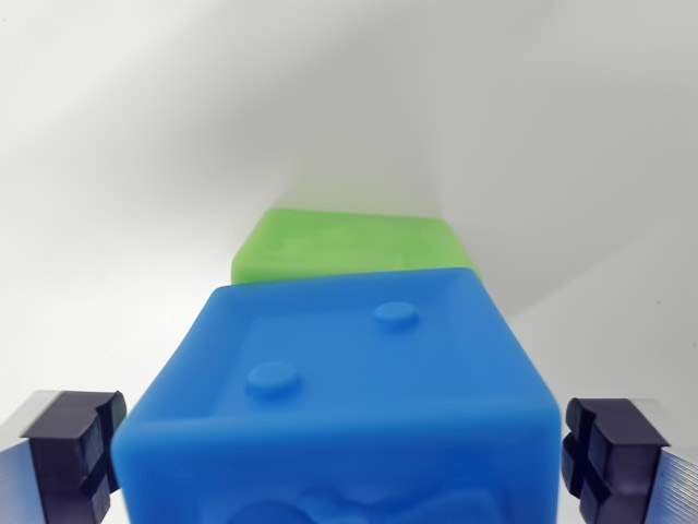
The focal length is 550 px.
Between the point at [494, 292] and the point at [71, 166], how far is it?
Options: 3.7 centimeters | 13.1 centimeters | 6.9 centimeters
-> 13.1 centimeters
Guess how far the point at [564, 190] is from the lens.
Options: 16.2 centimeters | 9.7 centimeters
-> 16.2 centimeters
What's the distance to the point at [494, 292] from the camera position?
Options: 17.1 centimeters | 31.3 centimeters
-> 17.1 centimeters
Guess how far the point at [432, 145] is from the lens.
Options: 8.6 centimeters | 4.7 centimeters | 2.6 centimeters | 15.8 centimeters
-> 15.8 centimeters
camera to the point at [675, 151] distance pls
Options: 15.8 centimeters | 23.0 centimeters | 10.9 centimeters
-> 15.8 centimeters
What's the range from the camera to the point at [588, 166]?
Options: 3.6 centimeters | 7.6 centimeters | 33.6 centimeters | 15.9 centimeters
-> 15.9 centimeters
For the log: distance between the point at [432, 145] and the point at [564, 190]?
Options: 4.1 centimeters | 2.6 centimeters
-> 4.1 centimeters
